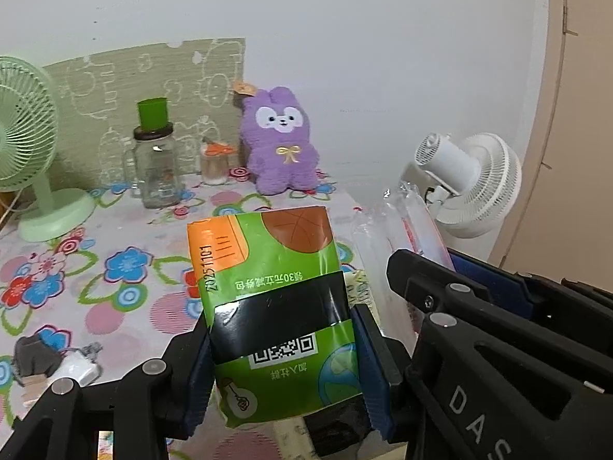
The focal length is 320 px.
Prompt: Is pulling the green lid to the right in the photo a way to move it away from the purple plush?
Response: no

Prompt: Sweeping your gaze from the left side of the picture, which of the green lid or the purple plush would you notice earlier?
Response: the green lid

